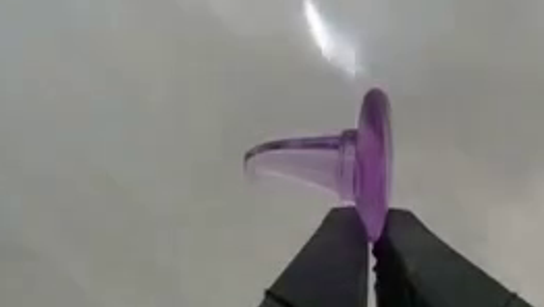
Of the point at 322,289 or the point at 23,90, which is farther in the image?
the point at 23,90

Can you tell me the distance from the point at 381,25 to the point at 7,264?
0.12 m

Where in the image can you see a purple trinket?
(364, 162)

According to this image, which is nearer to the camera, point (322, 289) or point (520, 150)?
point (322, 289)

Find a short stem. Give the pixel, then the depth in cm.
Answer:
[289,158], 16.4 cm

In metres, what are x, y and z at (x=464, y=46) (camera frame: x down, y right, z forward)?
(-0.024, 0.043, 0.147)

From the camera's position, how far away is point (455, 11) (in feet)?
0.48

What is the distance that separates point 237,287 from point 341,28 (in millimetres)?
71

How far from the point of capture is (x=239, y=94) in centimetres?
16.3

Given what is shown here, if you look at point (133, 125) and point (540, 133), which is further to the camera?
point (133, 125)

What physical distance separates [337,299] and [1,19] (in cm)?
13.5

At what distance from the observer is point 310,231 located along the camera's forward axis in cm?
16.7

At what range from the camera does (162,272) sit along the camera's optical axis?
180 millimetres

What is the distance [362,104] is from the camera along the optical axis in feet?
0.51

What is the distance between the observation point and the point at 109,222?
181 mm

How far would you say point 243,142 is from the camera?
0.17 metres

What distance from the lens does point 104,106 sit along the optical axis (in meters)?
0.17

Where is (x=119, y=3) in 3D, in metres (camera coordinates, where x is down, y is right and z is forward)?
(-0.037, -0.037, 0.166)
